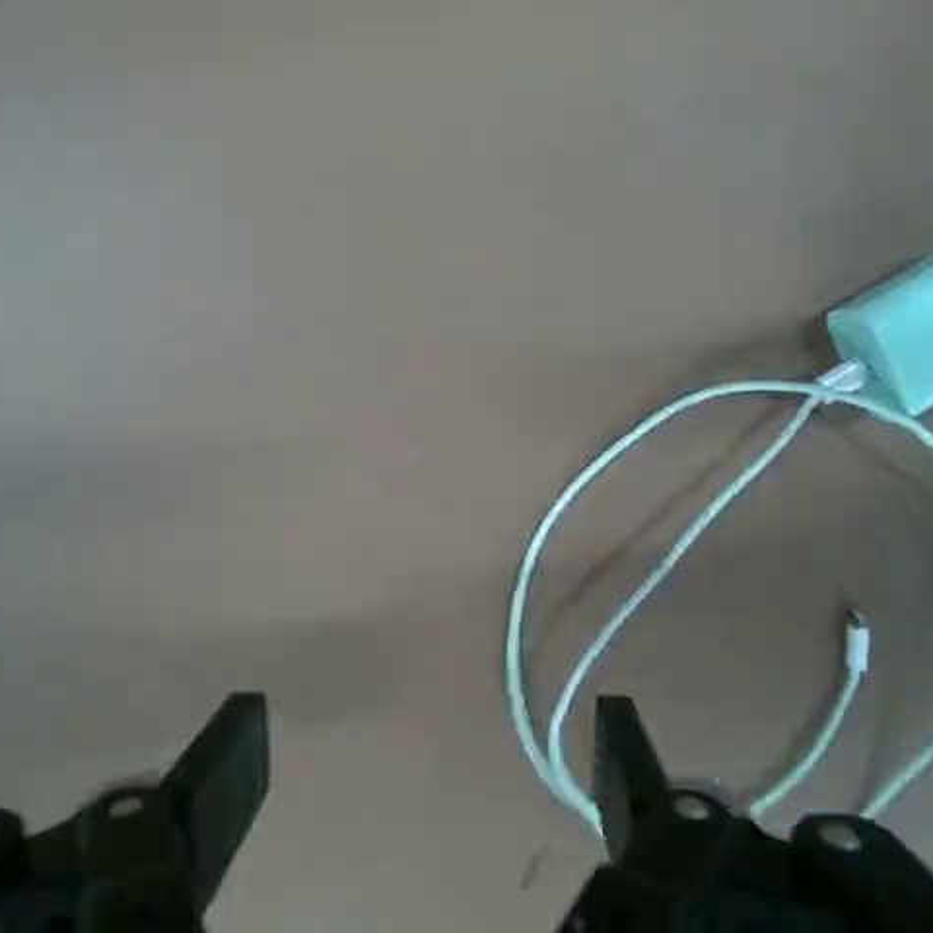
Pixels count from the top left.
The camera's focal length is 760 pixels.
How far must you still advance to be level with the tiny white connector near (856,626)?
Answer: ~12.8 cm
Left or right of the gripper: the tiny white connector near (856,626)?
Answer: right
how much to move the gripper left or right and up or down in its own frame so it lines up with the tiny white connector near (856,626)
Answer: right 15.1 cm, down 2.2 cm
